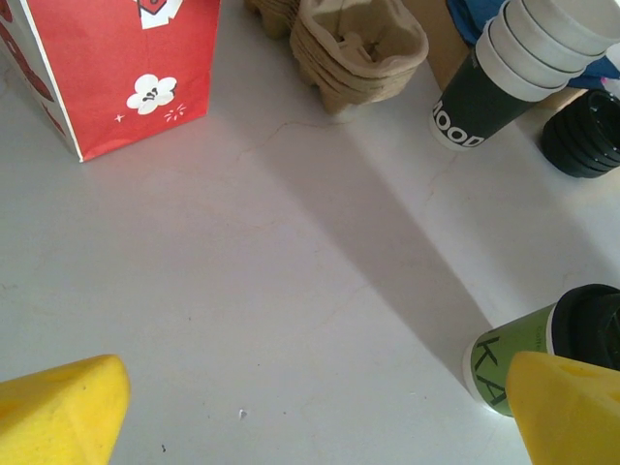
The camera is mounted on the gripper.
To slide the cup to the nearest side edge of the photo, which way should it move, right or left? Right
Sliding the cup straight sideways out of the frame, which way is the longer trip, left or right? Left
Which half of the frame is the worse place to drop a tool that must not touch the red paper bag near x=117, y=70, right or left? Left
